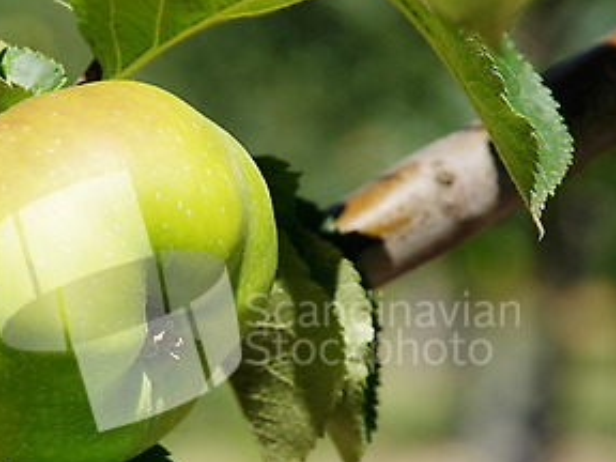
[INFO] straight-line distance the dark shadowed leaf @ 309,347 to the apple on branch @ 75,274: 8.8 centimeters
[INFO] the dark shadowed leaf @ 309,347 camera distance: 36.9 centimeters
